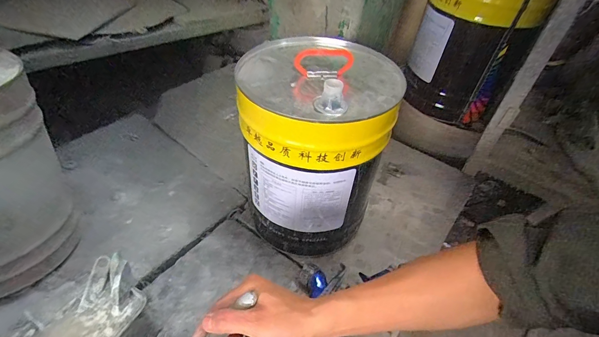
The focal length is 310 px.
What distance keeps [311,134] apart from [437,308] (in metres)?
0.248

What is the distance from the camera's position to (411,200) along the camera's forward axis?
2.426 feet

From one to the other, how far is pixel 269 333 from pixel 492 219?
0.664m

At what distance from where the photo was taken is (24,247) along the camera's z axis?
485mm

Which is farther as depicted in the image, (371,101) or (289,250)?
(289,250)

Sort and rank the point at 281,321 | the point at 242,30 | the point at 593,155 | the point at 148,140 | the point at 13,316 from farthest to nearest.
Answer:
the point at 242,30
the point at 148,140
the point at 593,155
the point at 13,316
the point at 281,321

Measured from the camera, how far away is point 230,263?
58.8 centimetres

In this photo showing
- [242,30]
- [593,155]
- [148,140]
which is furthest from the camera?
[242,30]

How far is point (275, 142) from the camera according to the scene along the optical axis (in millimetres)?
437

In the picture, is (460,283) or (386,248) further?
(386,248)

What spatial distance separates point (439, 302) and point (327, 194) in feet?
0.725

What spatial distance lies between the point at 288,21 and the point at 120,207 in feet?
2.126

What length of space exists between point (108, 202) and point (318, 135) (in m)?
0.545

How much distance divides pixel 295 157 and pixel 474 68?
0.525m

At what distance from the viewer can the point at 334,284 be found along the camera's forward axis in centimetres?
55.0

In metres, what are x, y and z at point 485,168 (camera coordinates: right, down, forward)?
(0.377, 0.000, 0.626)

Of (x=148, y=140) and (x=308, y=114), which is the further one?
(x=148, y=140)

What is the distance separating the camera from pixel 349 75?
49.9 cm

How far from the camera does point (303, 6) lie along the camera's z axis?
0.811 metres

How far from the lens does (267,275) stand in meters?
0.582

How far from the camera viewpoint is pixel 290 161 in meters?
0.451

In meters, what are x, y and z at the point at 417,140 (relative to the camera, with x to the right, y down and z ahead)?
(0.336, -0.080, 0.876)

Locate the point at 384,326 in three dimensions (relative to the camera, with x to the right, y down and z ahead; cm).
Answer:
(9.2, 17.1, 33.3)
